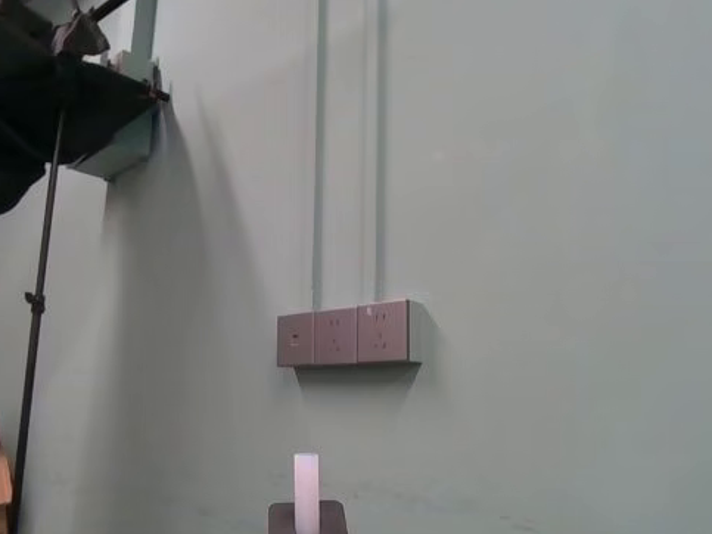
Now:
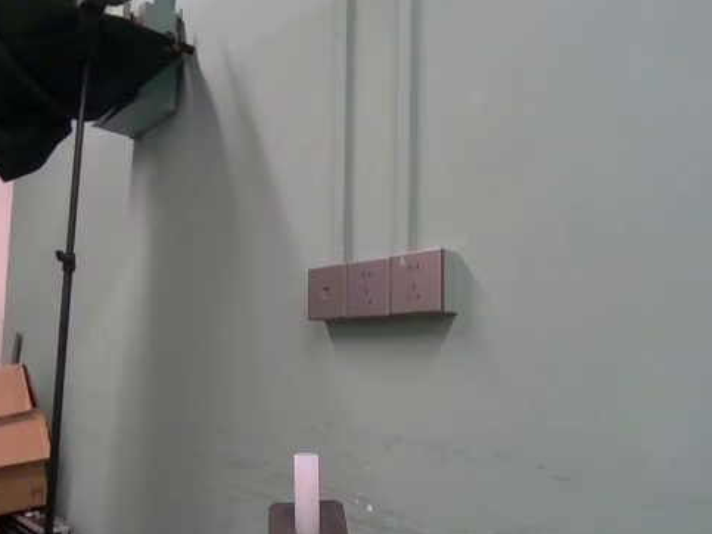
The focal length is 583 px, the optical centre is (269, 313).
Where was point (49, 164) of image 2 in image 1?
[21, 205]
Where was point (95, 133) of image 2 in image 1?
[68, 175]
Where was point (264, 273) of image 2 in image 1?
[234, 318]
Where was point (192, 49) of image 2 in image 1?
[167, 96]
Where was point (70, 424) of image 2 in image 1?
[33, 467]
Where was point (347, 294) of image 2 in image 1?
[315, 341]
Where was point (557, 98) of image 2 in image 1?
[514, 159]
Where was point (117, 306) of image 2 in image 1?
[85, 346]
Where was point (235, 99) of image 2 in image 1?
[208, 147]
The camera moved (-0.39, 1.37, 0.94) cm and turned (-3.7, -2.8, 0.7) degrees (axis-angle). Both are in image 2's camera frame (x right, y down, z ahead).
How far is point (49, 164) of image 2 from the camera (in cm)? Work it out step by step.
Same point in image 1: (21, 205)
Lens distortion: small
Corrected for the turn = (21, 205) rotated by (3.7, 2.8, -0.7) degrees = (49, 171)
Disparity in y = 171 - 164 = 7 px, too small to triangulate
Depth by eye ≈ 219.0 cm
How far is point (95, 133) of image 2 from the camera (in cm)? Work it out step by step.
Same point in image 1: (68, 175)
Lens distortion: small
Corrected for the turn = (68, 175) rotated by (3.7, 2.8, -0.7) degrees = (94, 139)
Disparity in y = 139 - 133 = 6 px, too small to triangulate
Depth by eye ≈ 183.6 cm
